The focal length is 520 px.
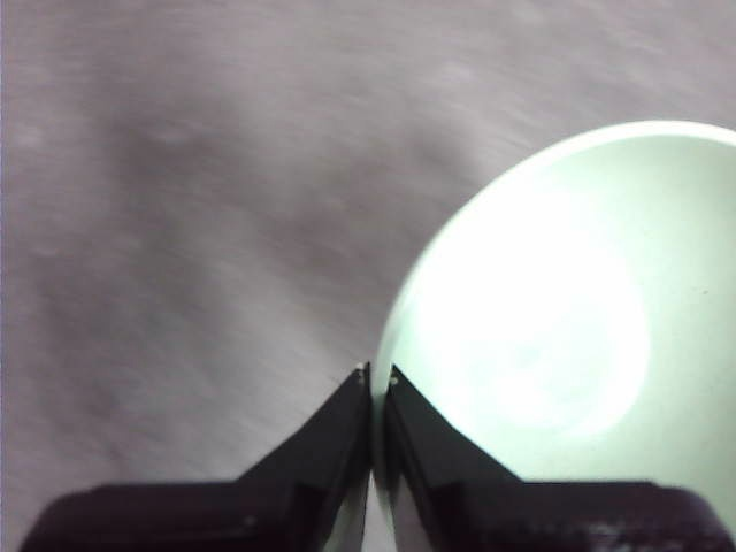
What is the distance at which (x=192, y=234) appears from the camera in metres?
0.28

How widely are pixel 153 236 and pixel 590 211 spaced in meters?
0.22

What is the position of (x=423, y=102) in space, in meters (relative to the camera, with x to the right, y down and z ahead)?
(0.031, -0.113, 0.339)

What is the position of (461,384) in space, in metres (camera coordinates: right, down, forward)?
(0.027, 0.034, 0.163)

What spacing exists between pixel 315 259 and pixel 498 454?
0.543 ft

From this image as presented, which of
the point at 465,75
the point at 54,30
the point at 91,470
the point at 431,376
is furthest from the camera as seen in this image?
the point at 465,75

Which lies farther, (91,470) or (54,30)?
(54,30)

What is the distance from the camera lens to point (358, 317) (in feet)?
0.97

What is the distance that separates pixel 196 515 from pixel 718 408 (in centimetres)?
16.4

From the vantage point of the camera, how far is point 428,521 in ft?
0.24

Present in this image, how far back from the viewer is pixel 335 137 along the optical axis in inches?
12.53

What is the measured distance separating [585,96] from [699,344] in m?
0.26

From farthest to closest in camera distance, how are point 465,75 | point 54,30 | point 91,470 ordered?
point 465,75 > point 54,30 > point 91,470

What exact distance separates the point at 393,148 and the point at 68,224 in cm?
18.6

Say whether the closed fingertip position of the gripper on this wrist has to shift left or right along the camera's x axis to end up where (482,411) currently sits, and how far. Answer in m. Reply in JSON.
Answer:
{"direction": "right", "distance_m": 0.034}

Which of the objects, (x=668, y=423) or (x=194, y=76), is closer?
(x=668, y=423)

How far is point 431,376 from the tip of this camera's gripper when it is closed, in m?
0.03

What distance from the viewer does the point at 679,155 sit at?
13.0cm

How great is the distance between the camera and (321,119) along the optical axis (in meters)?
0.32

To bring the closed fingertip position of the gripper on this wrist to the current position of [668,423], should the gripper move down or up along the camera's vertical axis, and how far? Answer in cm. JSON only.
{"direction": "down", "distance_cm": 2.0}

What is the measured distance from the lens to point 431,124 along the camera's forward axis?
337mm

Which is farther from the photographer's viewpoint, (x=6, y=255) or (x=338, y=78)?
(x=338, y=78)

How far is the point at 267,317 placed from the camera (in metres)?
0.29

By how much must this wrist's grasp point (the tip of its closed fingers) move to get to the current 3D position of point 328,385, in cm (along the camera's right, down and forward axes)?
(-2.6, 3.3, 15.3)

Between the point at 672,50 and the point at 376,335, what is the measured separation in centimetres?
32.7

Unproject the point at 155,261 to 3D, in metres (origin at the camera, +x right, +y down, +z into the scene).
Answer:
(-0.117, -0.008, 0.278)

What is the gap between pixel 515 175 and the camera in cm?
12.1
